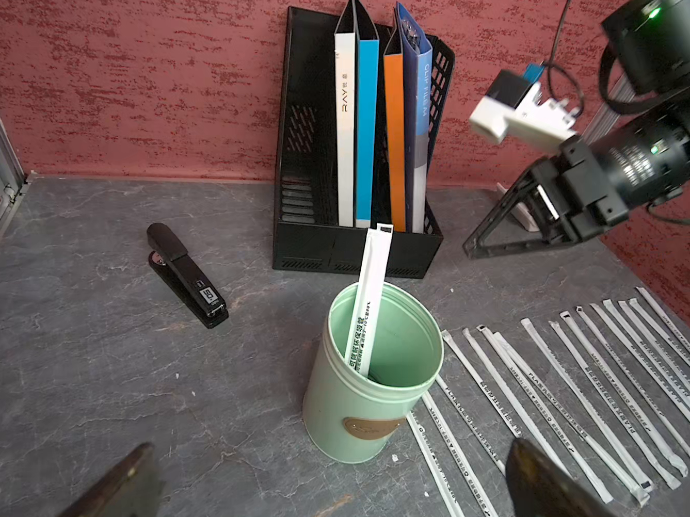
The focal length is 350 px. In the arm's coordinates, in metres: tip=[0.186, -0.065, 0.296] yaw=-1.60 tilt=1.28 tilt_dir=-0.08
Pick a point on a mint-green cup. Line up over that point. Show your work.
Mint-green cup: pixel (354, 410)
Spot straight below the gripper: below the image
Gap right in the image ≈ 0.054 m
Gap up in the image ≈ 0.098 m
Image right, in the arm's axes = (cos(yaw), sin(yaw)) = (cos(-1.60), sin(-1.60)) = (-0.029, -1.000)
Image up, in the arm's axes = (-sin(yaw), cos(yaw)) = (1.000, -0.029)
Move = gap right × image right + gap up × image up = 0.054 × (-0.029, -1.000) + 0.098 × (1.000, -0.029) = (0.096, -0.057) m
New position = tip + move = (0.186, -0.065) + (0.096, -0.057) = (0.282, -0.122) m
Distance to move = √(0.096² + (-0.057)²) = 0.112 m
Lined up before the move (within 0.02 m)? 0.112 ≥ 0.02, so no
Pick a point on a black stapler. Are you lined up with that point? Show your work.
Black stapler: pixel (172, 264)
Spot straight below the gripper: below the image
Gap right in the image ≈ -0.161 m
Gap up in the image ≈ 0.283 m
Image right, in the arm's axes = (cos(yaw), sin(yaw)) = (cos(-1.60), sin(-1.60)) = (-0.029, -1.000)
Image up, in the arm's axes = (-sin(yaw), cos(yaw)) = (1.000, -0.029)
Move = gap right × image right + gap up × image up = -0.161 × (-0.029, -1.000) + 0.283 × (1.000, -0.029) = (0.288, 0.153) m
New position = tip + move = (0.186, -0.065) + (0.288, 0.153) = (0.474, 0.088) m
Distance to move = √(0.288² + 0.153²) = 0.326 m
Lined up (within 0.02 m)? 0.326 ≥ 0.02, so no
